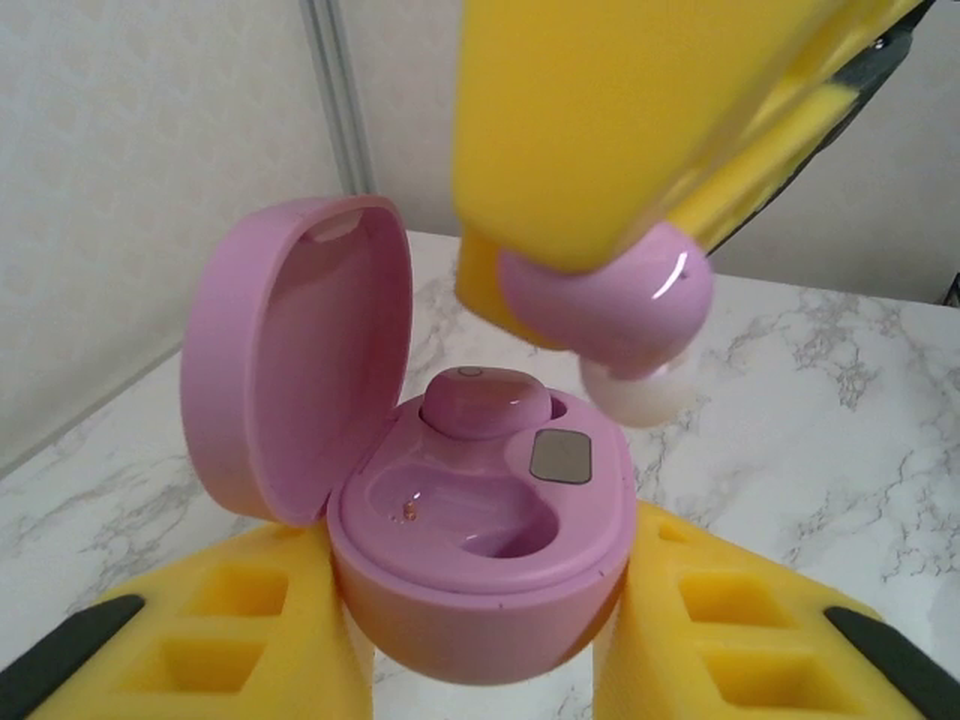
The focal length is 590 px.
**Relative to the camera, where is the lid? Axes are x forward, y left, z up; units are m.**
(0.082, 0.026, 0.001)

